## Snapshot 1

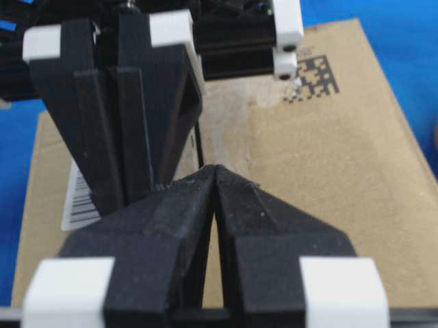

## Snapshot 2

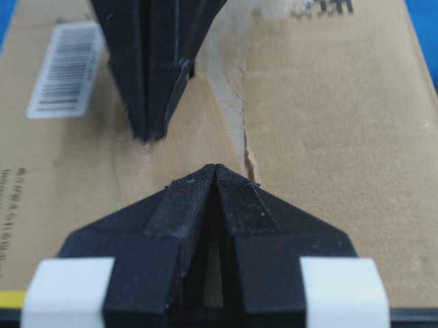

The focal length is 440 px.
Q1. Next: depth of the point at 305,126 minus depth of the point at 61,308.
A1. The distance from the camera to the point at 305,126 minus the distance to the point at 61,308 comes out to 8.3 cm.

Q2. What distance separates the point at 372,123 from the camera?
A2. The point at 372,123 appears at a camera distance of 14.0 cm.

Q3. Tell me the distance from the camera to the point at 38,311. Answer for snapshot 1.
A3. The point at 38,311 lies at roughly 6.0 cm from the camera.

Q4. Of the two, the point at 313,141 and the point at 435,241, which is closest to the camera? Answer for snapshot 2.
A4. Between the point at 313,141 and the point at 435,241, the lens is nearest to the point at 435,241.

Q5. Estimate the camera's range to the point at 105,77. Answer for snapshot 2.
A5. The point at 105,77 sits 16.7 cm from the camera.

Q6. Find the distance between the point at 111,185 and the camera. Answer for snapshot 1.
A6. The distance between the lens and the point at 111,185 is 12.6 cm.

